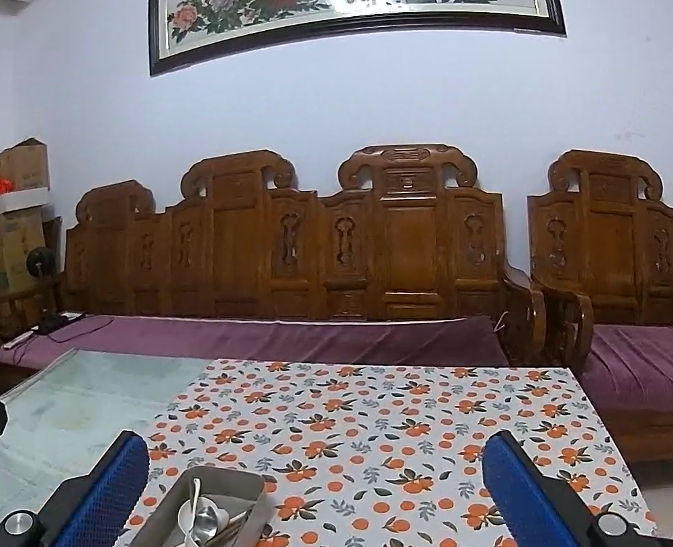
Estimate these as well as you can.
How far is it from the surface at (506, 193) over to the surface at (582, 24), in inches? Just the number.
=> 33.4
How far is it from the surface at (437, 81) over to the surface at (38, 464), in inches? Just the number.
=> 66.6
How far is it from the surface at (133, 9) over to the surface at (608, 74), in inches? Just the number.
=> 86.9
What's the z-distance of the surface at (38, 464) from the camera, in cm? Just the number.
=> 55.0
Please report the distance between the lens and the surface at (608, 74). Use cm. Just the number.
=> 126.7
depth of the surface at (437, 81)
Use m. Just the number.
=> 1.454
